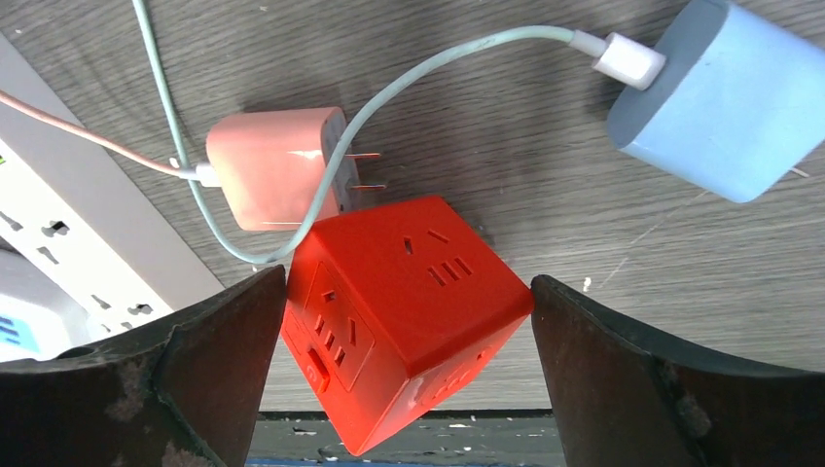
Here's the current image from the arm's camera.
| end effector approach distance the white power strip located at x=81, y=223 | 0.029m |
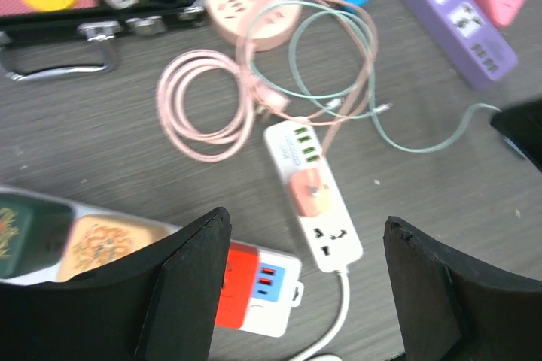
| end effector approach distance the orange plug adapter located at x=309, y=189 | 0.096m |
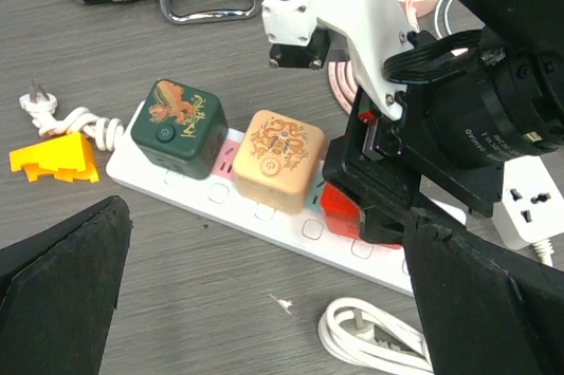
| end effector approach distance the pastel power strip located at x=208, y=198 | 0.142m |
